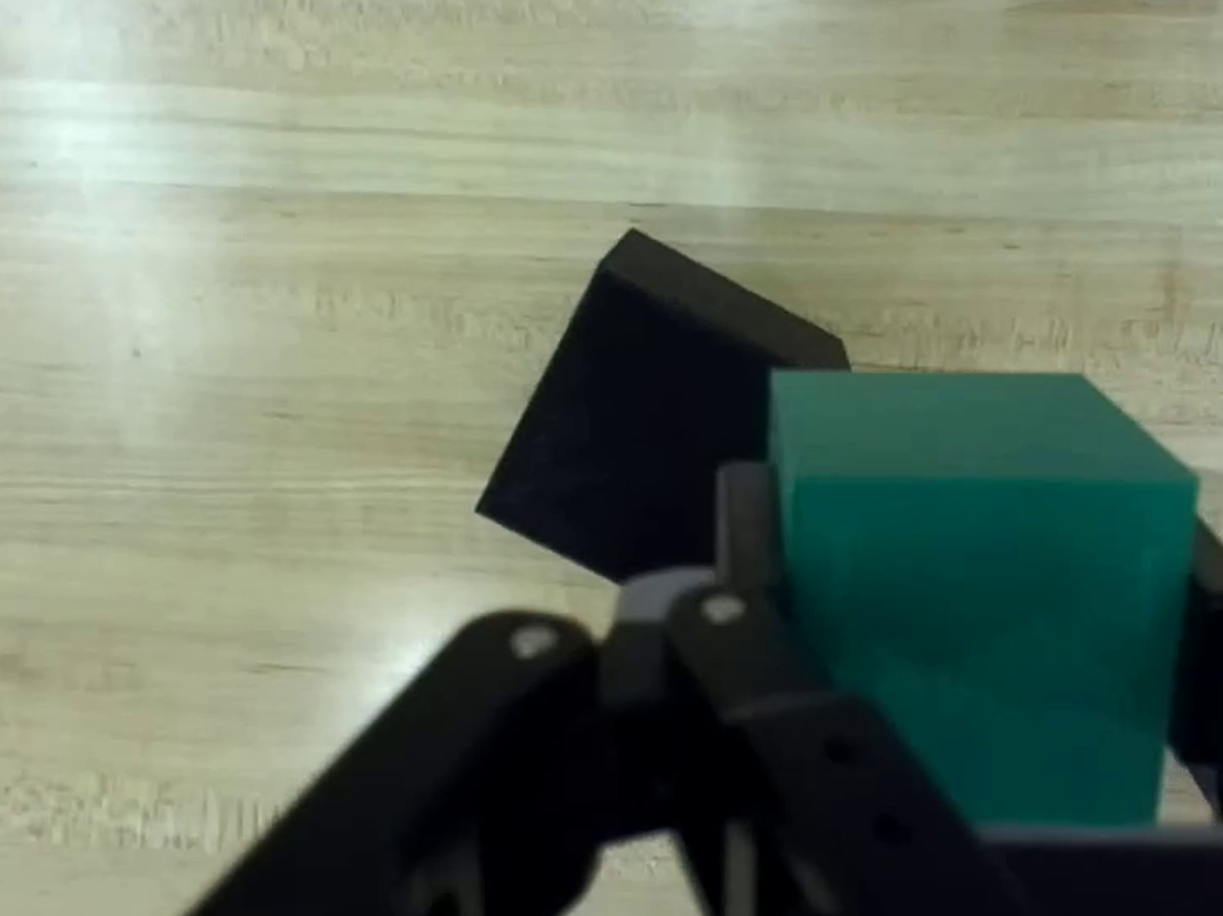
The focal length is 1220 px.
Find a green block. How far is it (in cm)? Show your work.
Position in the image: (987, 507)
Opposite edges: (788, 596), (1183, 601)
Size in pixels = √((1183 - 788)² + (601 - 596)²) = 395 px
Physical size ≈ 4.5 cm
Depth = focal length × physical size / size in pixels = 1220 × 4.5 / 395 = 13.9 cm
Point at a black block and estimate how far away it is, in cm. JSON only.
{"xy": [647, 410], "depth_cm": 27.4}
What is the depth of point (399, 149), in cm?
33.0
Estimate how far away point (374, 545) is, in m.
0.360
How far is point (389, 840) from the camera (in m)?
0.090
